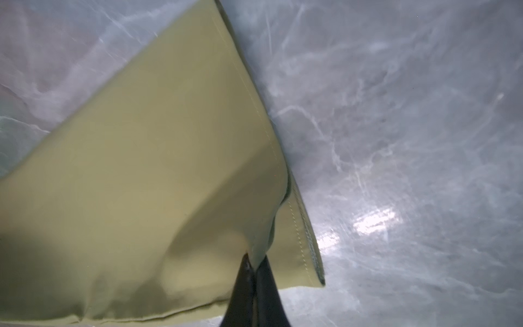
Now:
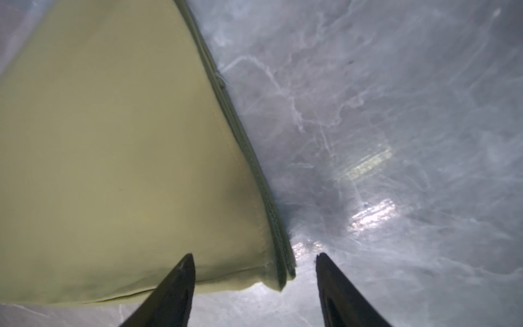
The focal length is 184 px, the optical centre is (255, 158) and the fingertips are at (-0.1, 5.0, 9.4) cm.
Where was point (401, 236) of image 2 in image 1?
[417, 259]
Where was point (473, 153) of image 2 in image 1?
[477, 199]
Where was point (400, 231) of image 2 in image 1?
[417, 255]
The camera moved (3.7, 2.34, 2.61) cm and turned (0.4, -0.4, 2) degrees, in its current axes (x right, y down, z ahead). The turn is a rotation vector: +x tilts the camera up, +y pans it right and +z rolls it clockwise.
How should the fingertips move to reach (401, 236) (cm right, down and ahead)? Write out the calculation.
In image 1: (417, 259)
Lens distortion: small
Without the rotation = (417, 259) rotated by (-0.4, 0.4, -2) degrees = (423, 256)
Disparity in x = 423 - 401 = 22 px
Pixels from centre = 423 - 255 = 168 px
Depth = (focal length × move right - pixels from centre × move ahead) / disparity = (184 × 3.7 - 168 × 2.61) / 22 = (680.8 - 438.48) / 22 = 242.32 / 22 = 11.0 cm
Right of the camera ≈ 8.8 cm
Down from the camera ≈ 4.4 cm
From the fingertips = (right, down, depth) - fingertips = (8.8, 4.4, 11.0) - (-0.1, 5.0, 9.4) = (8.9, -0.6, 1.6) cm
Between the fingers? no
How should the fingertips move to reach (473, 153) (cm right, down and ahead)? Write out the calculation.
In image 1: (477, 199)
Lens distortion: small, but non-square pixels can throw off triangulation
Depth by eye ≈ 9.3 cm
Right of the camera = (x - centre x) × depth / focal length = (473 - 255) × 9.3 / 184 = 11.0 cm
Down from the camera = (y - centre y) × depth / focal length = (153 - 158) × 9.3 / 184 = -0.3 cm
From the fingertips = (right, down, depth) - fingertips = (11.0, -0.3, 9.3) - (-0.1, 5.0, 9.4) = (11.1, -5.3, -0.1) cm
Between the fingers? no
